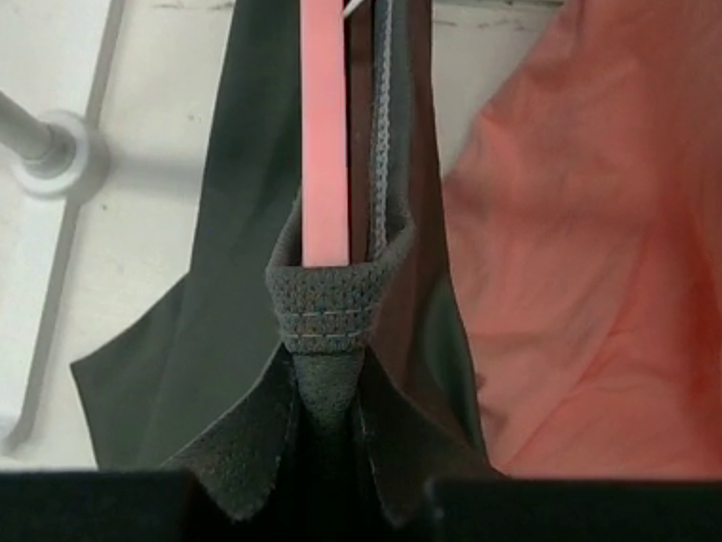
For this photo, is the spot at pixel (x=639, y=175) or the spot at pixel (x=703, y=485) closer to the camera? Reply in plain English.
The spot at pixel (x=703, y=485) is nearer the lens.
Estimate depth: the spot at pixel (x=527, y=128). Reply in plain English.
I'd say 43.1 cm.
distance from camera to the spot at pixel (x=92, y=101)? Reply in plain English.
Depth: 48.1 cm.
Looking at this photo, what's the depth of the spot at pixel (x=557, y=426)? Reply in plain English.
38.8 cm, roughly.
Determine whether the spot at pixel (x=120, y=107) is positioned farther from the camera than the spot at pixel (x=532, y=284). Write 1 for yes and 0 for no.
1
